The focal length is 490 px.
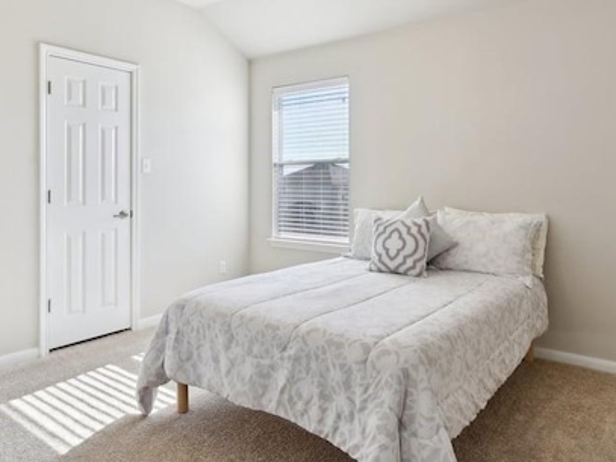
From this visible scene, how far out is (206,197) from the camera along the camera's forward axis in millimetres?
4520

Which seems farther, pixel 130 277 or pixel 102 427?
pixel 130 277

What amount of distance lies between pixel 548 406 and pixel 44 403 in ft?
8.76

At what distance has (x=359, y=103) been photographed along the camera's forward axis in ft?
13.4

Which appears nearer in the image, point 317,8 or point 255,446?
point 255,446

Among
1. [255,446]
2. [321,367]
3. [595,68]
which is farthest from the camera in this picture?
[595,68]

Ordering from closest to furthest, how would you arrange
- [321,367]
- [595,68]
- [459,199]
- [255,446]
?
[321,367], [255,446], [595,68], [459,199]

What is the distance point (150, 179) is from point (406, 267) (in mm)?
2230

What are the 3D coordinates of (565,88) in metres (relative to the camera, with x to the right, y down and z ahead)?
(1.67, -0.93, 3.11)

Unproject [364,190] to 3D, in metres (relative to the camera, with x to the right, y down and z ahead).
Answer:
(0.47, -0.35, 4.14)

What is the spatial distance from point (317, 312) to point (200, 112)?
9.14ft

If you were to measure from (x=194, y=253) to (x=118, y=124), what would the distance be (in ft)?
4.28

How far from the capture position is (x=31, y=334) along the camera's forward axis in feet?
11.2

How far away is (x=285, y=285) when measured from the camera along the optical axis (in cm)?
269

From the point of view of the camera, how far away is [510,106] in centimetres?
333

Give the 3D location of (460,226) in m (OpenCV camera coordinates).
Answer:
(1.02, -0.04, 3.29)

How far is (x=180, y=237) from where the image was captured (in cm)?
431

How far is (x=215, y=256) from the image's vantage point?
15.3ft

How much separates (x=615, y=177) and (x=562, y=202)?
338 mm

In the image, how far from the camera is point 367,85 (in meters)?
4.03

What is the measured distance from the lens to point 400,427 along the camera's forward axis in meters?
1.74

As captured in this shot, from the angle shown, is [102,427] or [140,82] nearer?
[102,427]

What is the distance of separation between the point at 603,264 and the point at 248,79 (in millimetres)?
3447
